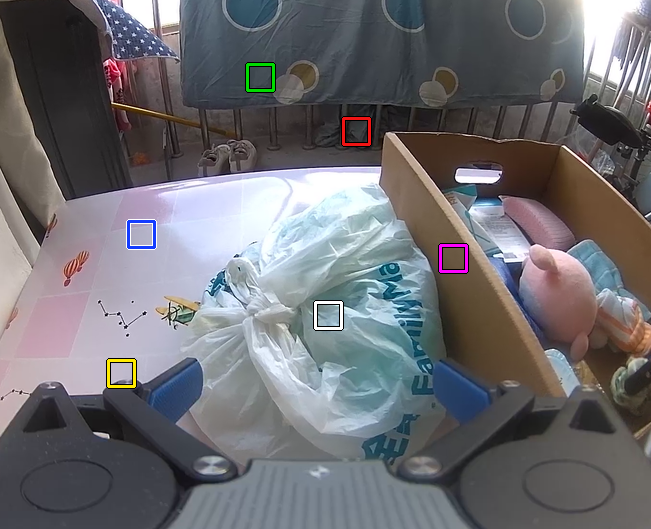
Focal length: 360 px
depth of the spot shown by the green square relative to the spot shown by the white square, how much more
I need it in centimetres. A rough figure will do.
Approximately 99cm.
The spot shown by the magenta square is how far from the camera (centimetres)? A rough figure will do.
Approximately 26cm.
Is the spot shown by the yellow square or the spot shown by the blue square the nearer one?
The spot shown by the yellow square.
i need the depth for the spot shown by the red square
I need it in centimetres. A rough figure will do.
Approximately 147cm.
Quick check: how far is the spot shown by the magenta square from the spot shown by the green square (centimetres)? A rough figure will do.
Approximately 126cm.
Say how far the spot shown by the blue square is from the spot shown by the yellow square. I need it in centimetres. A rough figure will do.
Approximately 21cm.
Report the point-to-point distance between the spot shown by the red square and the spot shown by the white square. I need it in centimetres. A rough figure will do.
Approximately 138cm.
